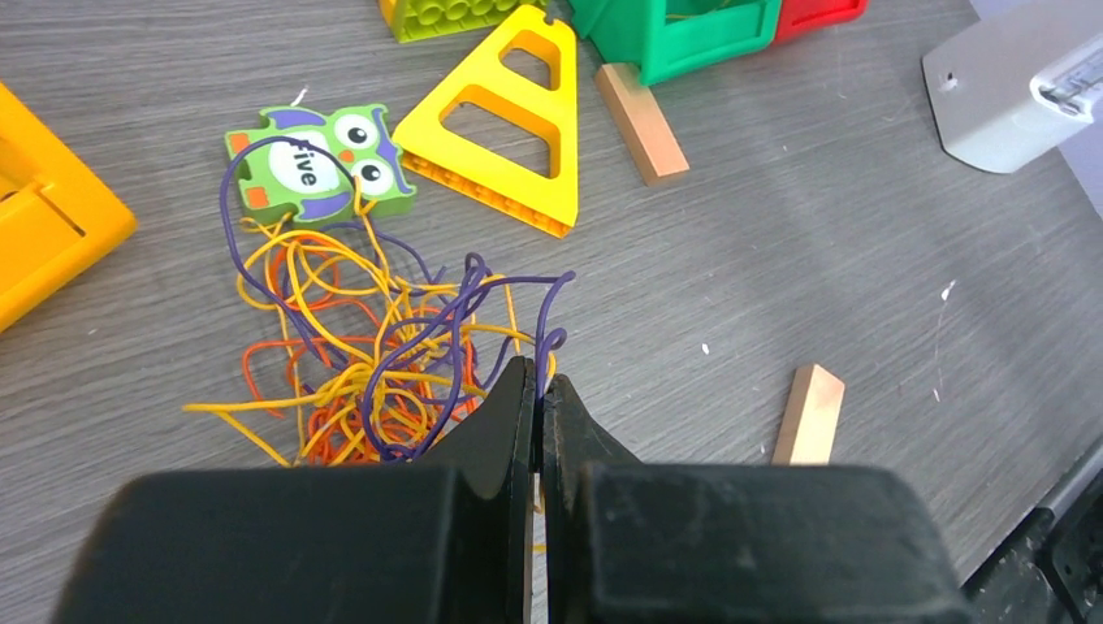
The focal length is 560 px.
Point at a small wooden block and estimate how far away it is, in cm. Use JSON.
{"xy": [630, 100], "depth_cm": 32.5}
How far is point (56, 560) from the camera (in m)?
0.182
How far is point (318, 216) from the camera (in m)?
0.230
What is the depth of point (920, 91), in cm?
48.1
